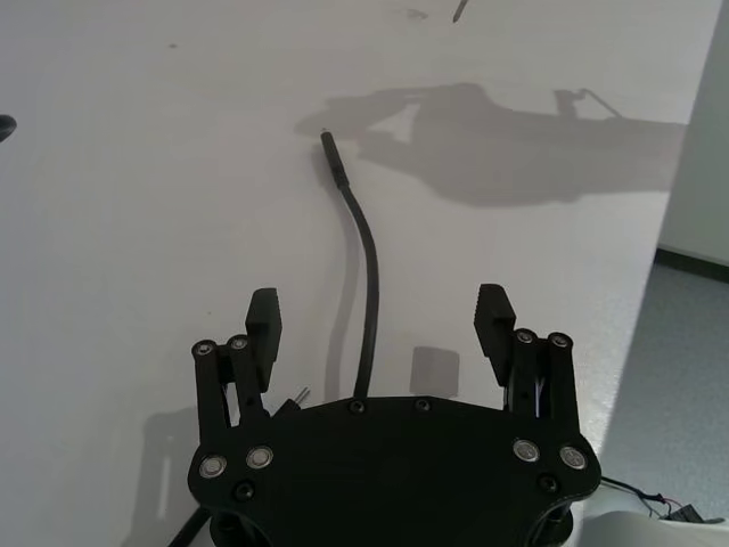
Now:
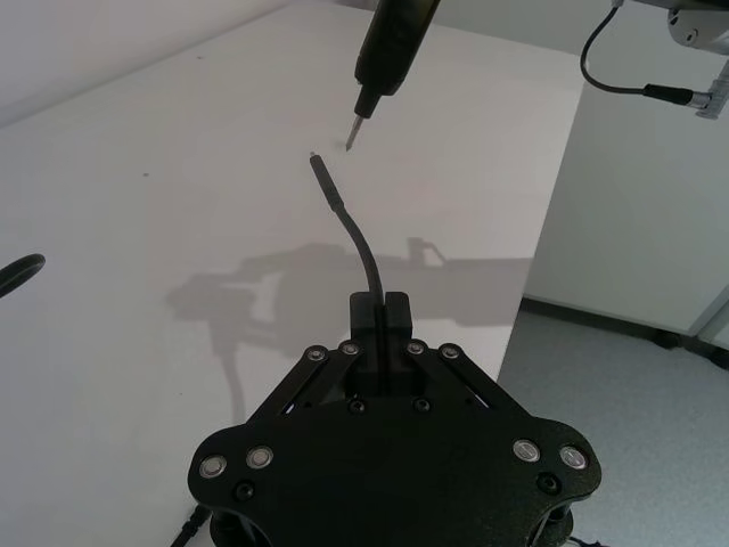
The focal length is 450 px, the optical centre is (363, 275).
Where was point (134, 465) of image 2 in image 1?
[155, 386]
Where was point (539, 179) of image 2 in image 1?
[671, 53]
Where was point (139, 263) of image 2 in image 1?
[165, 150]
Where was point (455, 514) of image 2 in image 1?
on the gripper
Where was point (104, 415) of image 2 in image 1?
[121, 324]
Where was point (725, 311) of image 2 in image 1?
out of view
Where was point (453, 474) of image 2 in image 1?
on the gripper
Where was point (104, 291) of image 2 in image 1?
[123, 181]
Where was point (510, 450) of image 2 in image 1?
on the gripper
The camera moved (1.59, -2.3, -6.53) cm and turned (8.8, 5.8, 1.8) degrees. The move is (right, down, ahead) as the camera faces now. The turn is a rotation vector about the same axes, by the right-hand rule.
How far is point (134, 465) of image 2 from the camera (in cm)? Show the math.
Same point in image 1: (155, 386)
Lens distortion: small
Without the rotation = (155, 386) rotated by (-8.8, -5.8, -1.8) degrees = (88, 480)
Disparity in x = 88 - 134 = -46 px
Pixels from centre = 88 - 363 = -275 px
Depth = (focal length * move right - pixels from centre * move ahead) / disparity = (450 * 1.59 - (-275) * (-6.53)) / (-46) = (715.5 - 1795.75) / (-46) = -1080.25 / (-46) = 23.5 cm
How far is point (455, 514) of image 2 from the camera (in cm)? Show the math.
Same point in image 1: it moves with the camera, so can't triangulate
Depth ≈ 9.0 cm
